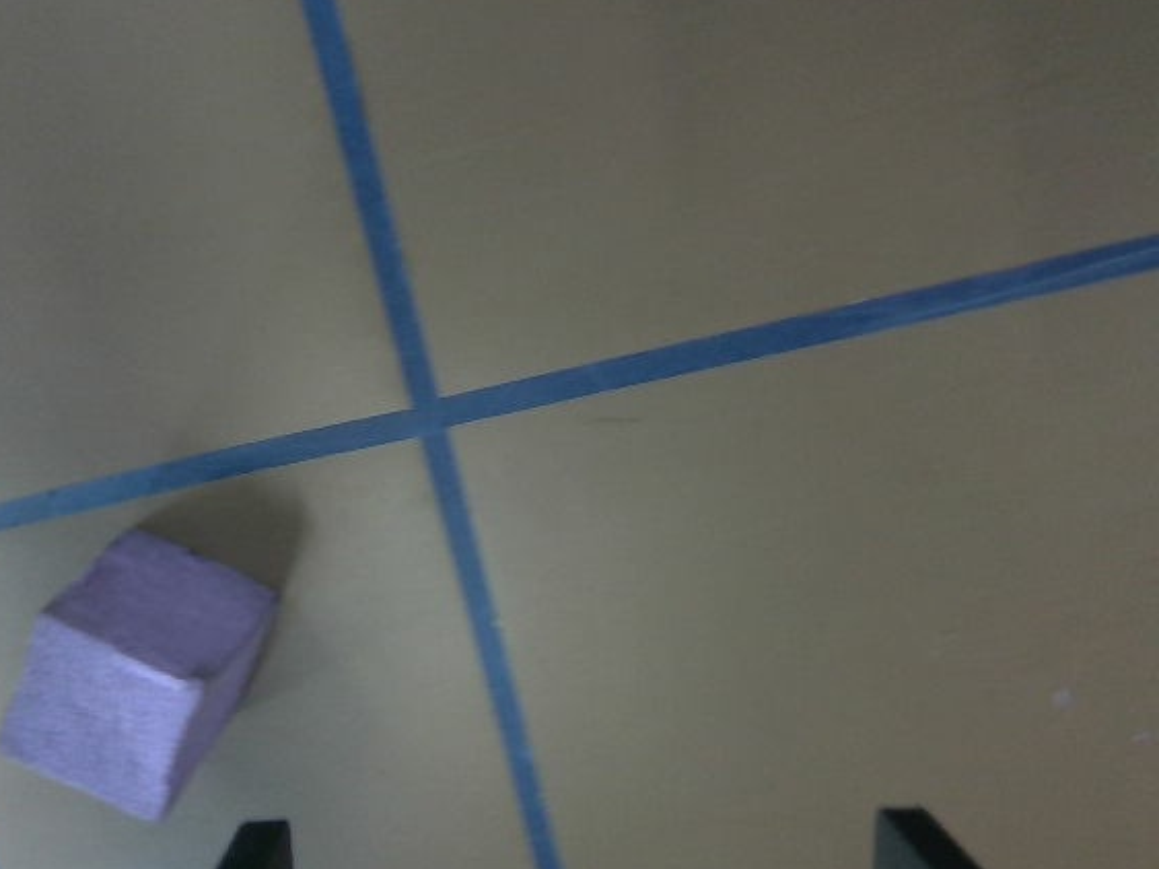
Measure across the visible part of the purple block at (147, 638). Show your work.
Physical span ≈ 8.3 cm
Endpoints: (80, 788), (187, 550)
Span in pixels = √((187 − 80)² + (788 − 550)²) = 261 px
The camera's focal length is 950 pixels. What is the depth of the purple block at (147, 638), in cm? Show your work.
Depth = focal length × physical span / span in pixels = 950 × 8.3 / 261 = 30.2 cm
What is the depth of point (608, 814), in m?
0.35
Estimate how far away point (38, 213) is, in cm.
30.0
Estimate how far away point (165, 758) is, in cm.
28.8
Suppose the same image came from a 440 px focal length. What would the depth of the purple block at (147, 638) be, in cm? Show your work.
Depth = focal length × physical span / span in pixels = 440 × 8.3 / 261 = 14.0 cm
